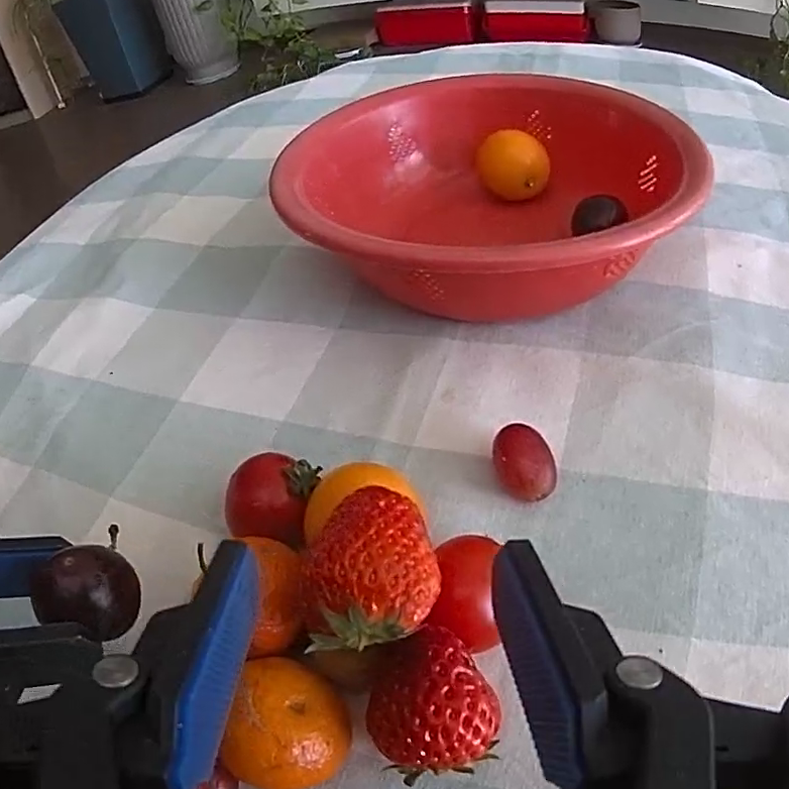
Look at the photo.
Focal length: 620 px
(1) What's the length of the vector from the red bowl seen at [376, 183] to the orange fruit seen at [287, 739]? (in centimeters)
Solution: 27.2 cm
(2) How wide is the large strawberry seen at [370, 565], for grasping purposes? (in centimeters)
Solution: 3.1 cm
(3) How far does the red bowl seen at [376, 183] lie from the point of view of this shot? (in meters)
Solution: 0.318 m
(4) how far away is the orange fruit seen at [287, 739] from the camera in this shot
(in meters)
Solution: 0.136 m
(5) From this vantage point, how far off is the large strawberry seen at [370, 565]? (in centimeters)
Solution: 13.9 cm
